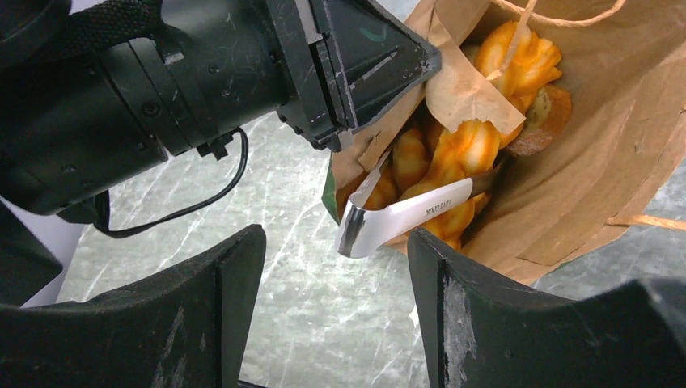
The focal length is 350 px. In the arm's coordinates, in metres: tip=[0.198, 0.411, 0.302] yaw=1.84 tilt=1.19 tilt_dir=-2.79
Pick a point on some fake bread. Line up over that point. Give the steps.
Fake bread: at (548, 113)
Going straight down, the gripper lands at: (396, 282)
Gap right in the picture: about 0.142 m
Gap up in the picture: about 0.121 m
Picture right, in the arm's axes = (cos(yaw), sin(yaw)) = (cos(1.84), sin(1.84)) = (-0.266, 0.964)
Picture up, in the arm's axes = (-sin(yaw), cos(yaw)) = (-0.964, -0.266)
Move = gap right * picture right + gap up * picture up = 0.142 * (-0.266, 0.964) + 0.121 * (-0.964, -0.266) = (-0.154, 0.105) m
New position = tip + move = (0.198, 0.411) + (-0.154, 0.105) = (0.044, 0.516) m
Length of the move = sqrt((-0.154)^2 + 0.105^2) = 0.186 m
Lined up before the move (within 0.02 m)? 0.186 >= 0.02, so no
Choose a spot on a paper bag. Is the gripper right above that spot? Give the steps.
Paper bag: at (586, 182)
Going straight down, the gripper lands at: (396, 282)
Gap right in the picture: about 0.140 m
Gap up in the picture: about 0.046 m
Picture right, in the arm's axes = (cos(yaw), sin(yaw)) = (cos(1.84), sin(1.84)) = (-0.266, 0.964)
Picture up, in the arm's axes = (-sin(yaw), cos(yaw)) = (-0.964, -0.266)
Move = gap right * picture right + gap up * picture up = 0.140 * (-0.266, 0.964) + 0.046 * (-0.964, -0.266) = (-0.082, 0.123) m
New position = tip + move = (0.198, 0.411) + (-0.082, 0.123) = (0.116, 0.534) m
Length of the move = sqrt((-0.082)^2 + 0.123^2) = 0.148 m
Lined up (within 0.02 m)? 0.148 >= 0.02, so no
